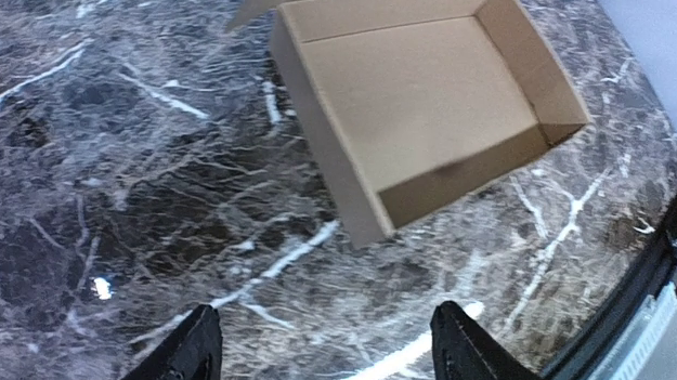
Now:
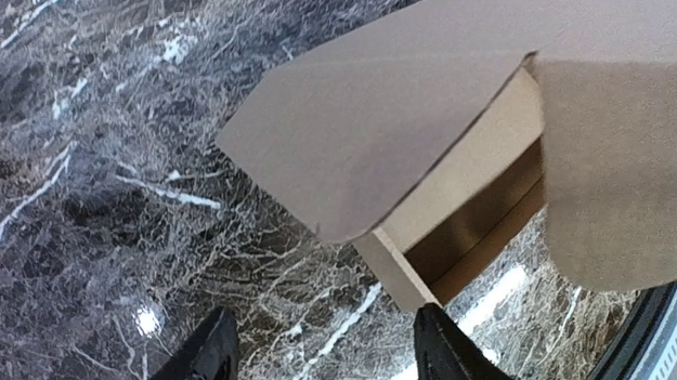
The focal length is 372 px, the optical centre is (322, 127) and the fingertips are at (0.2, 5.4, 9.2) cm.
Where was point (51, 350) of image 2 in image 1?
[8, 217]
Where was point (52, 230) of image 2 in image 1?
[46, 108]
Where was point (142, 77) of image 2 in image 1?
[165, 1]
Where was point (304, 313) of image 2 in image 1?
[258, 231]
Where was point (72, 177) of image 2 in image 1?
[79, 67]
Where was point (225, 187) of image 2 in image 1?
[215, 103]
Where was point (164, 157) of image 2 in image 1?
[166, 67]
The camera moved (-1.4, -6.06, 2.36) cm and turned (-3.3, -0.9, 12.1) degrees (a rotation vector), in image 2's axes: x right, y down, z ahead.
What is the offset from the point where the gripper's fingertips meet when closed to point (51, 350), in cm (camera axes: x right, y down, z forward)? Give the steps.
In image 1: (8, 217)
Lens distortion: too large to triangulate
Estimated depth ≈ 18.6 cm
Right of the camera ≈ -19.7 cm
Down from the camera ≈ 16.3 cm
From the fingertips = (right, down, depth) - fingertips = (-19.7, 16.3, 18.6) - (0.2, 5.4, 9.2) = (-19.9, 10.9, 9.4) cm
Would the fingertips close on that exact spot? no
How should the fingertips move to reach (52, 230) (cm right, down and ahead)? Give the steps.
In image 1: (46, 108)
Lens distortion: too large to triangulate
Estimated depth ≈ 22.3 cm
Right of the camera ≈ -20.4 cm
Down from the camera ≈ 7.8 cm
From the fingertips = (right, down, depth) - fingertips = (-20.4, 7.8, 22.3) - (0.2, 5.4, 9.2) = (-20.6, 2.4, 13.1) cm
Would the fingertips close on that exact spot? no
